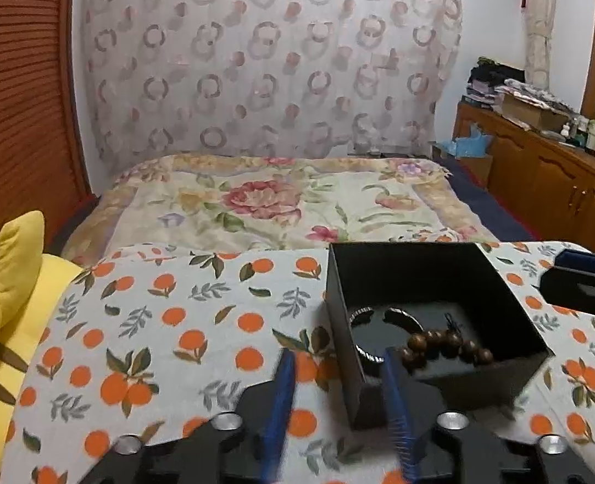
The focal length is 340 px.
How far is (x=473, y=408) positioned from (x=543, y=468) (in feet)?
0.56

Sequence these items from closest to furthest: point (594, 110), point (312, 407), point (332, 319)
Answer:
point (312, 407), point (332, 319), point (594, 110)

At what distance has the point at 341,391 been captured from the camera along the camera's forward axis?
8.27 inches

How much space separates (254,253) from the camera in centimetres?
34.2

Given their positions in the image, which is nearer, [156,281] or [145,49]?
[156,281]

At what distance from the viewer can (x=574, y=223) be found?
1.16 metres

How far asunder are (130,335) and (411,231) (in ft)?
2.73

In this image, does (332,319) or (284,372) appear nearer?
(284,372)

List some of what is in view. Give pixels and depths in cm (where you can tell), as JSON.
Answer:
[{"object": "brown wooden bead bracelet", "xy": [445, 341]}, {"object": "yellow plush toy", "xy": [5, 333]}, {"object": "black open box", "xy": [340, 316], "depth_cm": 21.3}, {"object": "floral bed cover", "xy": [285, 201], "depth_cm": 109.1}, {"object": "dark bangle", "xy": [369, 325]}, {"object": "wooden cabinet", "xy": [577, 180], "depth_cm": 112.6}]

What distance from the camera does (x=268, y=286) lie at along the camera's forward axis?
11.92 inches

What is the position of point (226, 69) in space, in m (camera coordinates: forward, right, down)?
(1.764, -0.438, -1.004)

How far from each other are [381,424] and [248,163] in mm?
1274

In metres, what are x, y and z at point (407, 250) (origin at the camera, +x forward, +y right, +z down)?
(0.260, 0.088, 0.006)

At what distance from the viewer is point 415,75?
186.0 cm

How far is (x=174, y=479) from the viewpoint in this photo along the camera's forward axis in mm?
60

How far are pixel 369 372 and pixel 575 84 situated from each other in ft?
7.23

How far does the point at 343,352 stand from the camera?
20.5cm

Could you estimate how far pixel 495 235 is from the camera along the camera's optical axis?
3.056ft
